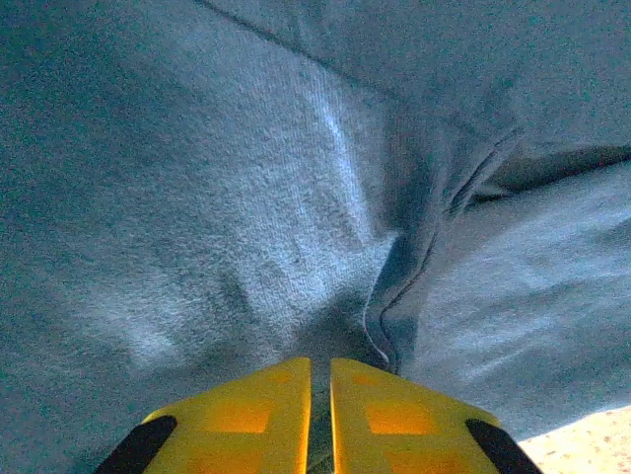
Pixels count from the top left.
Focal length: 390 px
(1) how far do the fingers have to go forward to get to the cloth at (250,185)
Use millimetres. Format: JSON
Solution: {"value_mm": 21}
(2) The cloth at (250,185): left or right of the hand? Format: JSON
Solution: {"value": "left"}
